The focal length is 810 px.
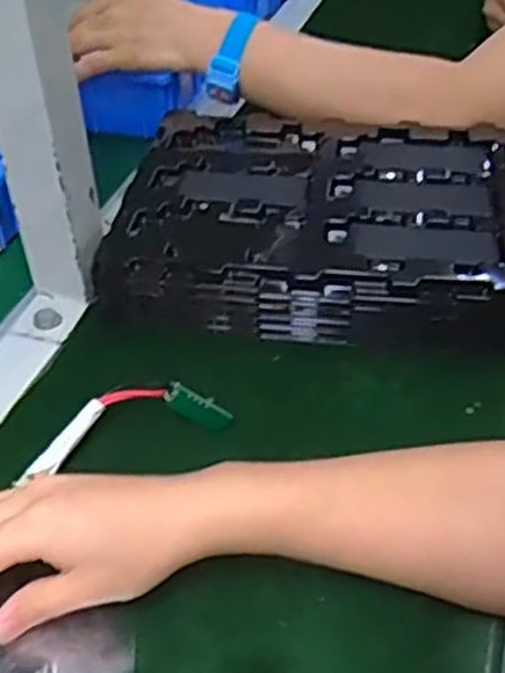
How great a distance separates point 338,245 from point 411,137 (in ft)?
0.51

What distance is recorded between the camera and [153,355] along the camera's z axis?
1.659ft

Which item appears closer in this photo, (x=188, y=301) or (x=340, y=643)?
(x=340, y=643)

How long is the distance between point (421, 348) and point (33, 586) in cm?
26.8

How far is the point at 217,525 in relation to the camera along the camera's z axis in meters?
0.36

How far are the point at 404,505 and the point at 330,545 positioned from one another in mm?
39

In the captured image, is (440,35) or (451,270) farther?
(440,35)

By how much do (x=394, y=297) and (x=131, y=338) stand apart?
16.6 cm

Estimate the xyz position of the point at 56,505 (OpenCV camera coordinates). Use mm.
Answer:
(-89, 76, 358)

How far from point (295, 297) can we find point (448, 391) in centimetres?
11.0

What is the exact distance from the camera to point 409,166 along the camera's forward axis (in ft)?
1.99

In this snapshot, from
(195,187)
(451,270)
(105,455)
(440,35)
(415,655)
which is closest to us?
(415,655)

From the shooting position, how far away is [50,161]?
48.6 cm

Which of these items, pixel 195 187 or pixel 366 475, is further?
pixel 195 187

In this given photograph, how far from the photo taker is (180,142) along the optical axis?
64.0 cm

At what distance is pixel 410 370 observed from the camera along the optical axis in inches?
19.44

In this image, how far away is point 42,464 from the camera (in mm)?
443

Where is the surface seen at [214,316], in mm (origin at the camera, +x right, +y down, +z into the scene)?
(-24, -12, 510)

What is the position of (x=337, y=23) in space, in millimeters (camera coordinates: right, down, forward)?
(130, -477, 1278)

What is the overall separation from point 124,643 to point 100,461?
0.12m

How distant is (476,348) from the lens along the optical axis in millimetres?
490

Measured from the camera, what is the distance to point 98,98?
2.302ft

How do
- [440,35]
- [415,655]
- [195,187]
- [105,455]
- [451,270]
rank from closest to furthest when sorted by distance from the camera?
1. [415,655]
2. [105,455]
3. [451,270]
4. [195,187]
5. [440,35]
